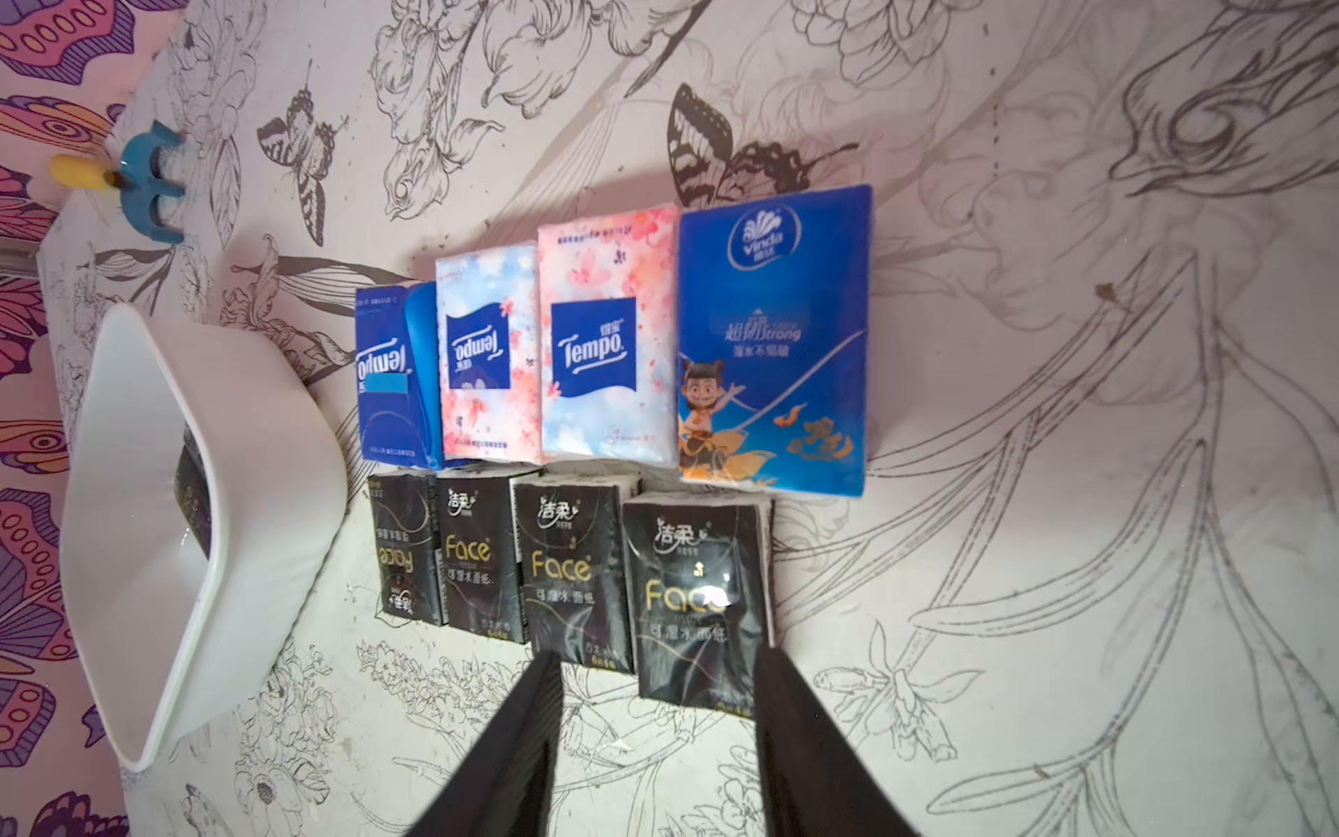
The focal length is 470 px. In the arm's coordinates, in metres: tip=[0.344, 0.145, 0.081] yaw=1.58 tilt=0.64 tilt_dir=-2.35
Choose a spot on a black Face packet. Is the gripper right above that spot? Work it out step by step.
Black Face packet: at (699, 538)
Spot straight below the gripper: (742, 586)
Offset right in the picture ≈ -0.014 m
Offset up in the picture ≈ 0.012 m
Picture right, in the arm's axes = (cos(yaw), sin(yaw)) = (cos(1.58), sin(1.58)) = (-0.009, 1.000)
Picture up, in the arm's axes = (-sin(yaw), cos(yaw)) = (-1.000, -0.009)
Move = offset right × picture right + offset up × picture up = -0.014 × (-0.009, 1.000) + 0.012 × (-1.000, -0.009) = (-0.012, -0.014) m
Target = tip + move = (0.344, 0.145) + (-0.012, -0.014) = (0.332, 0.131) m
Length of the move = √((-0.012)² + (-0.014)²) = 0.018 m
Lined up (within 0.02 m)? 0.018 < 0.02, so yes
